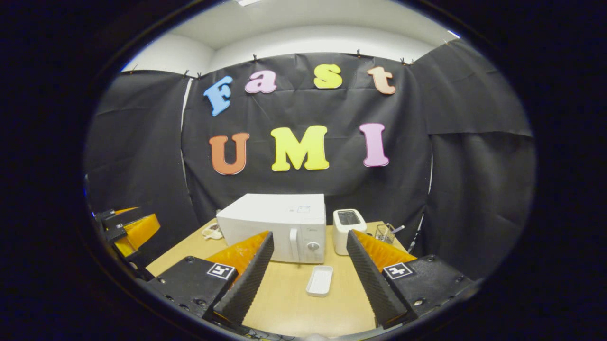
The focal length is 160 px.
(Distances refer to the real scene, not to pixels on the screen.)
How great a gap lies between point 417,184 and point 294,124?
37.51 inches

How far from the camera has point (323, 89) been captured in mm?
859

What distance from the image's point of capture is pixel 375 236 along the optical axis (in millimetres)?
644

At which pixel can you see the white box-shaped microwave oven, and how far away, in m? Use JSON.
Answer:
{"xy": [278, 226], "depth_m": 0.469}

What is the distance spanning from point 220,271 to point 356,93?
1.107 metres

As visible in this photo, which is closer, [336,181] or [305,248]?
[305,248]

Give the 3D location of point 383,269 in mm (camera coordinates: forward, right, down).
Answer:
(65, 47, 66)

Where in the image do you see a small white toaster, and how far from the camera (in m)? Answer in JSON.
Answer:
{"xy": [344, 228], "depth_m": 0.540}

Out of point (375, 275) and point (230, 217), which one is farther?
point (230, 217)

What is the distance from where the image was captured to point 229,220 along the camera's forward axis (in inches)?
19.37

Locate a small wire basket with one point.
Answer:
(385, 231)

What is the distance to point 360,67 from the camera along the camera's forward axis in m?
0.798

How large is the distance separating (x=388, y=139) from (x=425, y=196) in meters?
0.552

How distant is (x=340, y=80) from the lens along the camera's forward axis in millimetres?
835

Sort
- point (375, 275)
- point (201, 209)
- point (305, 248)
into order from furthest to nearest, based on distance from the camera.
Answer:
point (201, 209), point (305, 248), point (375, 275)

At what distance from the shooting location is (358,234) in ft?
0.423

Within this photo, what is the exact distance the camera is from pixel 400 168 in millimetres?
850

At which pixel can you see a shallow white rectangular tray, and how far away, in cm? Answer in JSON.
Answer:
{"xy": [319, 281], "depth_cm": 40.3}

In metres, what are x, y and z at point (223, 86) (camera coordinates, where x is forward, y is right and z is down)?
(0.847, -0.643, -0.774)

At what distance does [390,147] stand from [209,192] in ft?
4.315

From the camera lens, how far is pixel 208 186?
3.126 feet
